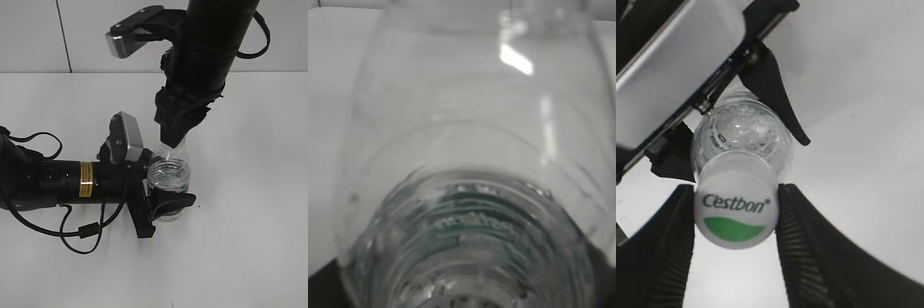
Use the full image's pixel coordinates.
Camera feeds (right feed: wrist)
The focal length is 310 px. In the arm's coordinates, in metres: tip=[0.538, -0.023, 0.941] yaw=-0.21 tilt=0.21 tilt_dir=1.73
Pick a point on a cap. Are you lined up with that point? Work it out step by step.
Cap: pixel (735, 215)
Where the gripper would land: (737, 208)
Gap right in the image ≈ -0.001 m
Gap up in the image ≈ 0.003 m
Image right, in the arm's axes = (cos(yaw), sin(yaw)) = (cos(-0.21), sin(-0.21)) = (0.978, -0.208)
Image up, in the arm's axes = (-sin(yaw), cos(yaw)) = (0.208, 0.978)
Move = gap right × image right + gap up × image up = -0.001 × (0.978, -0.208) + 0.003 × (0.208, 0.978) = (0.000, 0.003) m
Goal = tip + move = (0.538, -0.023) + (0.000, 0.003) = (0.538, -0.020) m
Distance to move = √(0.000² + 0.003²) = 0.003 m
Lined up (within 0.02 m)? 0.003 < 0.02, so yes
